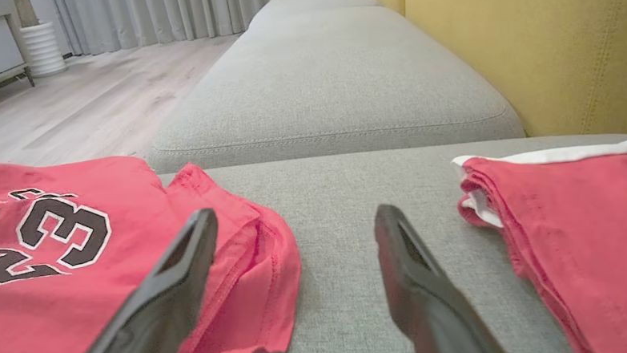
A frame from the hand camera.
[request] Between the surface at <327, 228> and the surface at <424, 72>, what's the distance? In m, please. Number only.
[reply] 0.463
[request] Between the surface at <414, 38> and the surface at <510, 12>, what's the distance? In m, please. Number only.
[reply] 0.284
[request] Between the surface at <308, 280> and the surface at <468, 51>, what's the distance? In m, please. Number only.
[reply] 0.727
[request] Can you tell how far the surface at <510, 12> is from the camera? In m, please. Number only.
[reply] 0.626
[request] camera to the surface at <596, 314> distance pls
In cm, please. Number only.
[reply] 16.3
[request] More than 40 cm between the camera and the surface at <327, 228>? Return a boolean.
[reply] false
